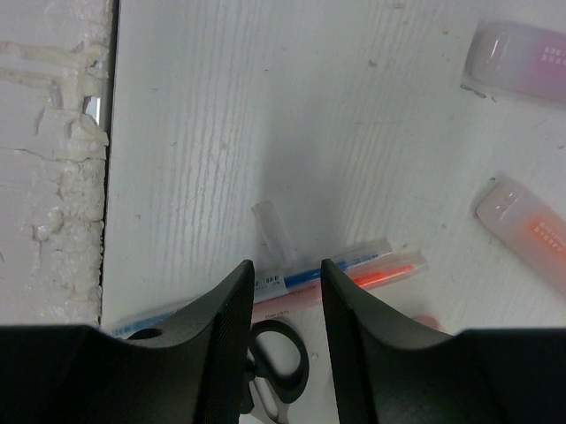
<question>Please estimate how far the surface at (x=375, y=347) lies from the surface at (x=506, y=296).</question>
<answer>15.1 cm.</answer>
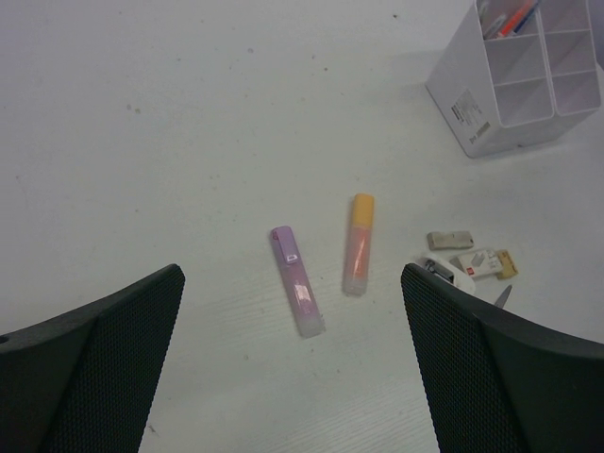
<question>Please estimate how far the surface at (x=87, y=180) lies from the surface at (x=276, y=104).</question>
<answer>24.2 cm.</answer>
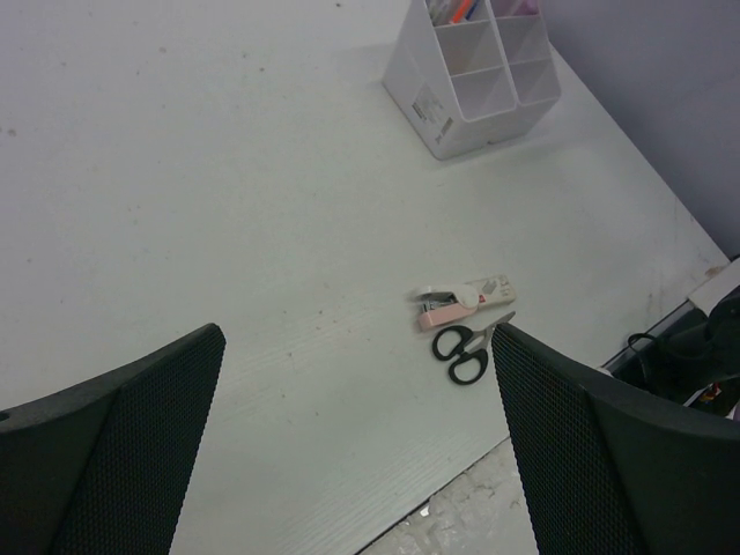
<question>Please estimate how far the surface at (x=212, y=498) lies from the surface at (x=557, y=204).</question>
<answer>52.2 cm.</answer>
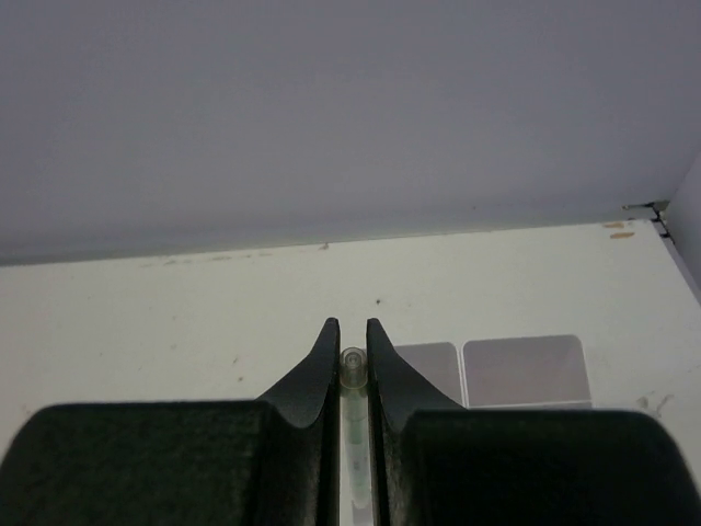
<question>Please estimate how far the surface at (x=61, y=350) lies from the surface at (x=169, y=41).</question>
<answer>41.2 cm.</answer>
